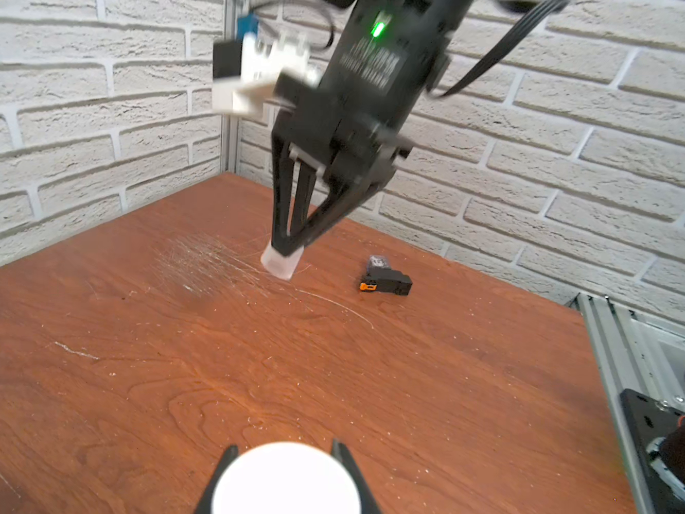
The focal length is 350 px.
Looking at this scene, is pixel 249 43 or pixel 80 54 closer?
pixel 249 43

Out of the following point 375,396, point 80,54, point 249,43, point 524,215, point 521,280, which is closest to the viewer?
point 249,43

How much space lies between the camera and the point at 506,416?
41.0 cm

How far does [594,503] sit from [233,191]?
0.649 m

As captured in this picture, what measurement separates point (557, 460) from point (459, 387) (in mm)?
103

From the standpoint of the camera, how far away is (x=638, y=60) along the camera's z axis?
1.715 ft

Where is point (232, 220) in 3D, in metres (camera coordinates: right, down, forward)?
(-0.198, -0.060, 0.595)

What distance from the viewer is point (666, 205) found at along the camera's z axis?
0.583m

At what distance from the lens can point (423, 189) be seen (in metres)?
0.685

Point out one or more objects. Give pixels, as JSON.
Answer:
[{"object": "white tube", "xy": [286, 496]}]

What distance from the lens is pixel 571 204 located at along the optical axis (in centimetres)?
61.9

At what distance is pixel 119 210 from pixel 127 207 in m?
0.018

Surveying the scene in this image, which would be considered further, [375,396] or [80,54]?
[80,54]

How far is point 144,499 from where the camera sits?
0.240 meters

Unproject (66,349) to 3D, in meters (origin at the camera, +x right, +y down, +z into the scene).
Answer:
(-0.284, 0.089, 0.315)

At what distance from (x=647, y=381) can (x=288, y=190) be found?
55.1cm

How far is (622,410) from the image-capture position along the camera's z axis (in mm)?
465

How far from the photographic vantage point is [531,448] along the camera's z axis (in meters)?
0.385
